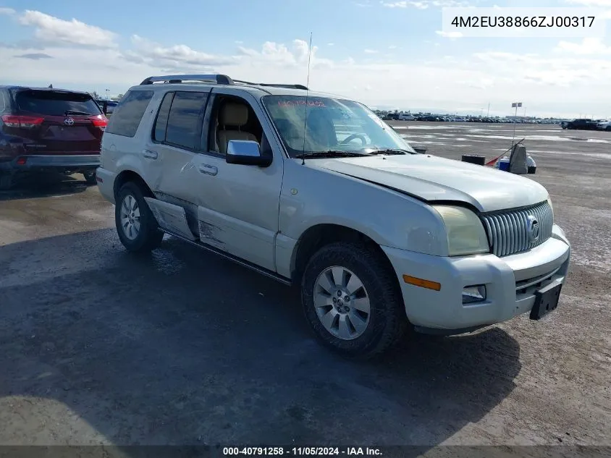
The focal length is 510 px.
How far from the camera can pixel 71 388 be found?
3.19m

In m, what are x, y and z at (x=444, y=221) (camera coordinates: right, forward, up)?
(0.87, 3.18, 0.05)

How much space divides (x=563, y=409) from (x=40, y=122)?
8907 millimetres

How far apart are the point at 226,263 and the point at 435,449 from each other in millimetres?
3546

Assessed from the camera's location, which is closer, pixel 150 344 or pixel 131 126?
pixel 150 344

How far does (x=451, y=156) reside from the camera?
19246 millimetres

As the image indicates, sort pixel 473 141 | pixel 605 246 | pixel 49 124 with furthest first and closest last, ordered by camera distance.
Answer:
pixel 473 141 → pixel 49 124 → pixel 605 246

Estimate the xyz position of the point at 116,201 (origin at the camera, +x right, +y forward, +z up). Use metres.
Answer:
(-2.28, 6.18, 0.33)

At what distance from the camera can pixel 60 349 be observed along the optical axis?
368 centimetres

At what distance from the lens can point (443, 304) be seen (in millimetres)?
3144

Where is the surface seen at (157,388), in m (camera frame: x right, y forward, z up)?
(-0.93, 3.23, -1.00)

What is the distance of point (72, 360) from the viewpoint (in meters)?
3.53

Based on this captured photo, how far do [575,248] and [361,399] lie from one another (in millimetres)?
4860

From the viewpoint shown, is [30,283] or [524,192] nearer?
[524,192]

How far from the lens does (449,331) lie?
3.28 metres

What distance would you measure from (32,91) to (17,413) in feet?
24.9

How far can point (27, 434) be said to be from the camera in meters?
2.76

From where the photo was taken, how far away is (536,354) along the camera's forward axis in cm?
388

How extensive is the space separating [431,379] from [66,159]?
791cm

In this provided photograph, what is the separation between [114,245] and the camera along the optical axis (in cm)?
636

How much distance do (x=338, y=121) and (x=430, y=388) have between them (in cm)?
253

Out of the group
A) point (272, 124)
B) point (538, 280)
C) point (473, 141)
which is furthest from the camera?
point (473, 141)

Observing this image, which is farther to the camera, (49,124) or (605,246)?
(49,124)
